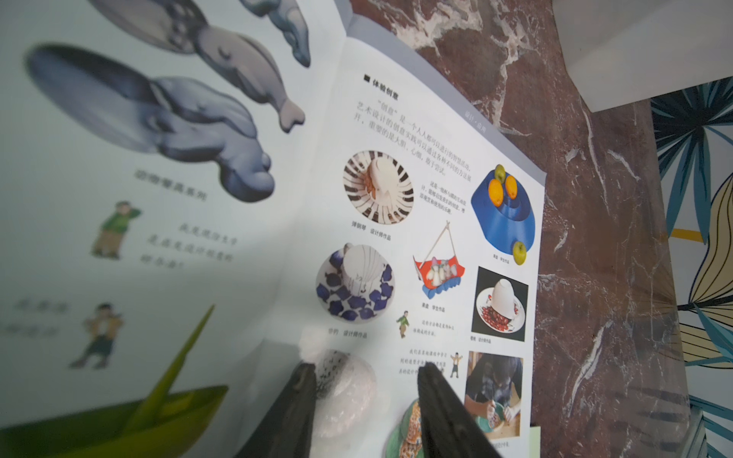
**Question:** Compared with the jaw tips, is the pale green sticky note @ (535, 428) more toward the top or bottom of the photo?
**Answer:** bottom

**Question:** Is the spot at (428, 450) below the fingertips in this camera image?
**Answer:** yes

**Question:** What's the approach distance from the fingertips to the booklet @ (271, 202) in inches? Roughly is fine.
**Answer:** 1 inch

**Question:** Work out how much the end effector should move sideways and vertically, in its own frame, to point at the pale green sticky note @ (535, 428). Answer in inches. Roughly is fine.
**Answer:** right 5 inches / down 4 inches

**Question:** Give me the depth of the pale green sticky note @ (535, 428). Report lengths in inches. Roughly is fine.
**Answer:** 7 inches

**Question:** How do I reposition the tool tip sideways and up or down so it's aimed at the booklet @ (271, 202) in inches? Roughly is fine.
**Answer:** left 1 inch, up 2 inches

